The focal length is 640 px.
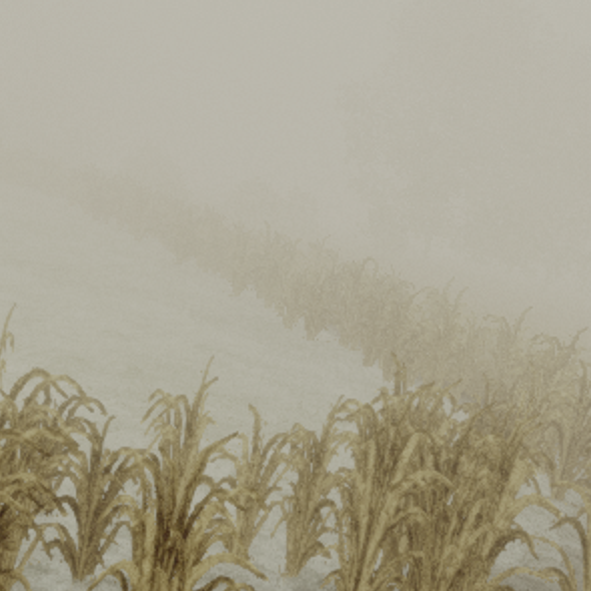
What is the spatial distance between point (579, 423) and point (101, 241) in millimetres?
18540

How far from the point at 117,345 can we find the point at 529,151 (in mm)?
31031

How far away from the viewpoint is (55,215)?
2679 cm

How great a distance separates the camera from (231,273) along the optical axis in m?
18.8

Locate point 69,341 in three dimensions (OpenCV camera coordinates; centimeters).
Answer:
(-387, 82, 1182)

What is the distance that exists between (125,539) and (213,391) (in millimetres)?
4692

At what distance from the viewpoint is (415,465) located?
4.91m

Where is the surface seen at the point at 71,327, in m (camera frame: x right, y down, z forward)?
(-4.10, 0.62, 12.64)

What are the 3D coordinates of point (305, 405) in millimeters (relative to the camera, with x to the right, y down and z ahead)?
(216, 1833, 10630)

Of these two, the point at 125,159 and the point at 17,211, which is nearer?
the point at 17,211

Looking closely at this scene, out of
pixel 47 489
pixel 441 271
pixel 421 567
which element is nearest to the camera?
pixel 47 489

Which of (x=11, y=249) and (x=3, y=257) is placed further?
(x=11, y=249)

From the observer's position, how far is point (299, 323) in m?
16.4

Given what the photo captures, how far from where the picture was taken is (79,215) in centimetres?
2830

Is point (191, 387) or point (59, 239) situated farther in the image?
point (59, 239)

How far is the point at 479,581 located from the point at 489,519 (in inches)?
23.3

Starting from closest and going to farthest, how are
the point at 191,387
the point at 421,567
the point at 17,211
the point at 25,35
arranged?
the point at 421,567 < the point at 191,387 < the point at 17,211 < the point at 25,35

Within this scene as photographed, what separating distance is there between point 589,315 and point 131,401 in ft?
96.0
